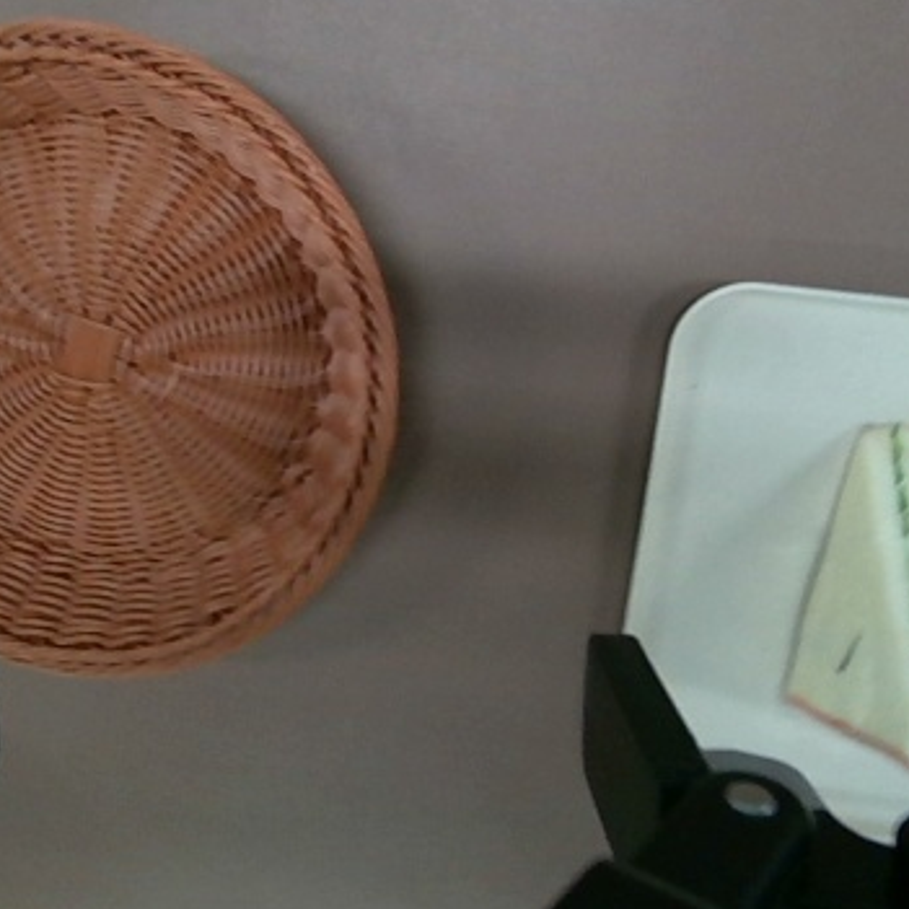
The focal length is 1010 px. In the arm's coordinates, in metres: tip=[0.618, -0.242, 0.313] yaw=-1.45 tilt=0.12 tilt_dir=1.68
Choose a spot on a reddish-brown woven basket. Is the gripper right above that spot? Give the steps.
Reddish-brown woven basket: pixel (81, 363)
Spot straight below the gripper: (423, 329)
Offset right in the image ~ -0.162 m
Offset up in the image ~ -0.016 m
Image right, in the arm's axes = (cos(yaw), sin(yaw)) = (cos(-1.45), sin(-1.45)) = (0.121, -0.993)
Image up, in the arm's axes = (-sin(yaw), cos(yaw)) = (0.993, 0.121)
Move = offset right * image right + offset up * image up = -0.162 * (0.121, -0.993) + (-0.016) * (0.993, 0.121) = (-0.035, 0.159) m
New position = tip + move = (0.618, -0.242) + (-0.035, 0.159) = (0.583, -0.083) m
Length of the move = sqrt((-0.035)**2 + 0.159**2) = 0.163 m
Lined up (within 0.02 m)? 0.163 >= 0.02, so no
